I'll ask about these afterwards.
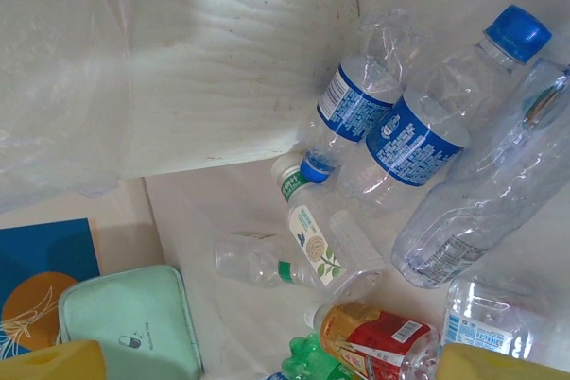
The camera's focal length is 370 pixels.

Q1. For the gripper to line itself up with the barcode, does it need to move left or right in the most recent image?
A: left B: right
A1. B

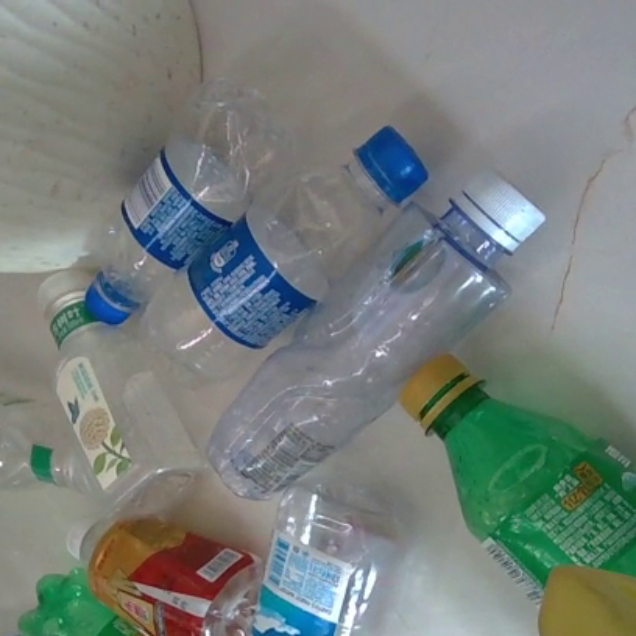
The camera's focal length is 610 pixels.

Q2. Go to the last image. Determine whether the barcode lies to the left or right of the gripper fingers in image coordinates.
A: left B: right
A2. A

